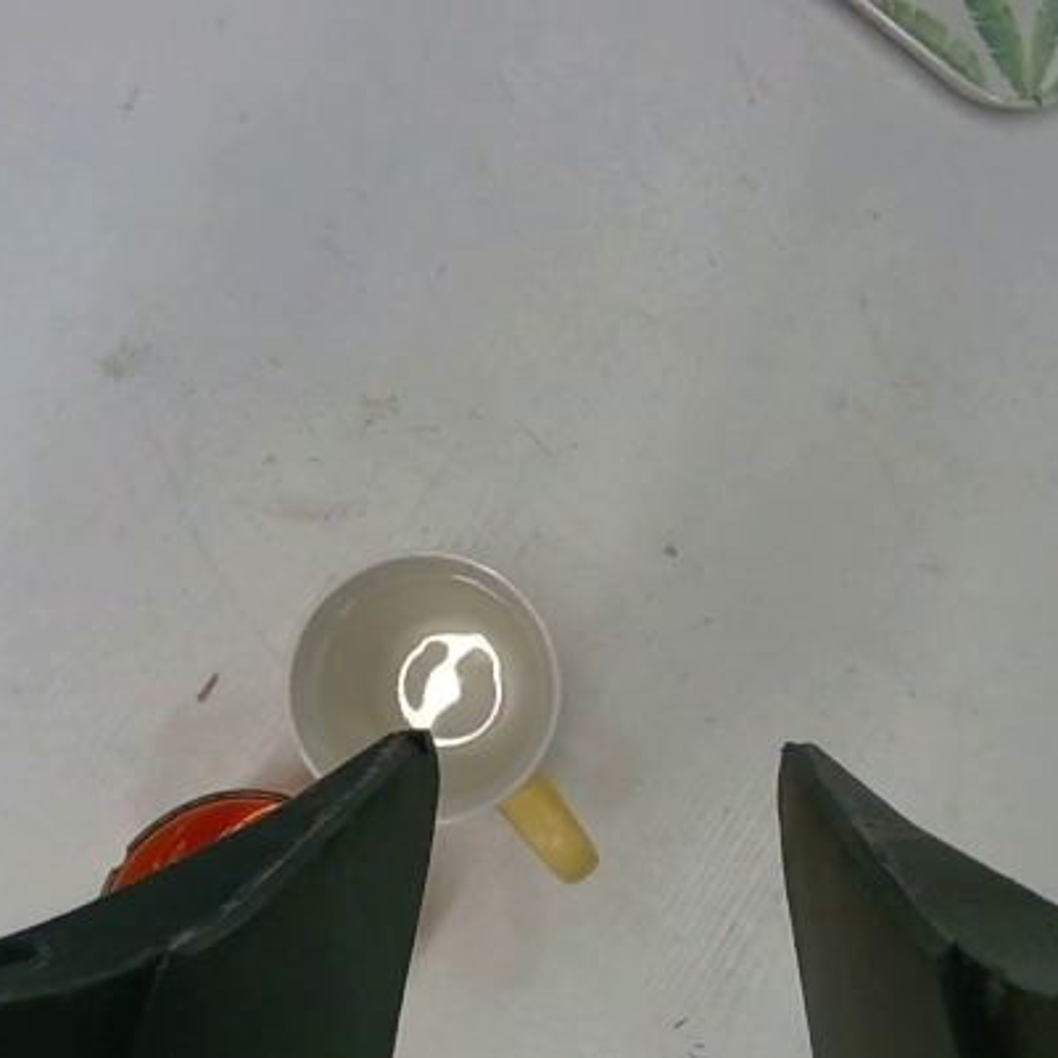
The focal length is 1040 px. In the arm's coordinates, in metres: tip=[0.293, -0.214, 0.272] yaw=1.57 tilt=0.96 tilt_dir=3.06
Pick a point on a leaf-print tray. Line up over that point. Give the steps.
Leaf-print tray: pixel (1014, 51)
Where the gripper would land: (559, 733)
Error right in the image ≈ 0.188 m
Error up in the image ≈ 0.287 m
Image right, in the arm's axes = (cos(yaw), sin(yaw)) = (cos(1.57), sin(1.57)) = (0.001, 1.000)
Image up, in the arm's axes = (-sin(yaw), cos(yaw)) = (-1.000, 0.001)
Move = error right × image right + error up × image up = 0.188 × (0.001, 1.000) + 0.287 × (-1.000, 0.001) = (-0.287, 0.188) m
Target = tip + move = (0.293, -0.214) + (-0.287, 0.188) = (0.006, -0.026) m
Distance to move = √((-0.287)² + 0.188²) = 0.343 m
Lined up already (within 0.02 m)? 0.343 ≥ 0.02, so no
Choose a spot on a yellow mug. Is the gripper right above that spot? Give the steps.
Yellow mug: pixel (426, 642)
Where the gripper would land: (559, 733)
Error right in the image ≈ -0.051 m
Error up in the image ≈ 0.035 m
Image right, in the arm's axes = (cos(yaw), sin(yaw)) = (cos(1.57), sin(1.57)) = (0.001, 1.000)
Image up, in the arm's axes = (-sin(yaw), cos(yaw)) = (-1.000, 0.001)
Move = error right × image right + error up × image up = -0.051 × (0.001, 1.000) + 0.035 × (-1.000, 0.001) = (-0.035, -0.051) m
Target = tip + move = (0.293, -0.214) + (-0.035, -0.051) = (0.258, -0.265) m
Distance to move = √((-0.035)² + (-0.051)²) = 0.062 m
Lined up (within 0.02 m)? 0.062 ≥ 0.02, so no
